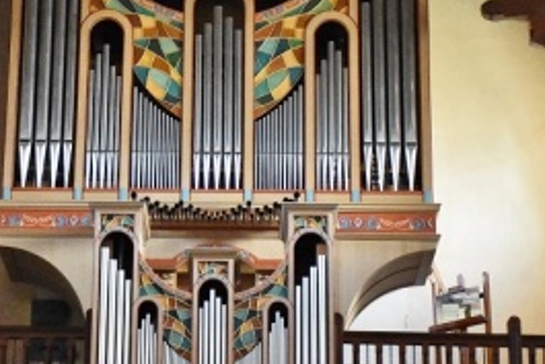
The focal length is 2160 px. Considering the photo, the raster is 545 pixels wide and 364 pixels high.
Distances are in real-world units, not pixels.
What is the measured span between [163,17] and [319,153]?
2.16m

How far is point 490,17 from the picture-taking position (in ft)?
69.2

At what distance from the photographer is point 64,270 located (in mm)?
21039

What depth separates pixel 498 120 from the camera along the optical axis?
956 inches

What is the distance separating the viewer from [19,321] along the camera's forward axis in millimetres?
23098

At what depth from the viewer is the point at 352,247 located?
69.5ft

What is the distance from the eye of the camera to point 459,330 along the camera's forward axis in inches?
864

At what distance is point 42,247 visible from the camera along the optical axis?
21.0m

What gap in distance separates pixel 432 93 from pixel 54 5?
15.4 feet

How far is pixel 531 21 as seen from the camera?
818 inches

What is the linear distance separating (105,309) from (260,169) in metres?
2.82

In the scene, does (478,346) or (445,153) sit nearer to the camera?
(478,346)

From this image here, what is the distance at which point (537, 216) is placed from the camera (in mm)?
23891

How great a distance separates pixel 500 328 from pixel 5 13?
660 cm

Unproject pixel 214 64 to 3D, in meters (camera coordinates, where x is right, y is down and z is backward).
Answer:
(-0.58, -1.19, -21.86)

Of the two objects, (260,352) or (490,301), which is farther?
(490,301)

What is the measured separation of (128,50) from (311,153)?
215cm

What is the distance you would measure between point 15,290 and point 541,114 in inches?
244

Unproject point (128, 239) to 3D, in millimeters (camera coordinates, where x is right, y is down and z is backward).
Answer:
(-1302, 521, -19569)

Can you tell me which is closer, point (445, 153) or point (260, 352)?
point (260, 352)

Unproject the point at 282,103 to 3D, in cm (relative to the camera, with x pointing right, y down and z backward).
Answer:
(10, -79, -2178)
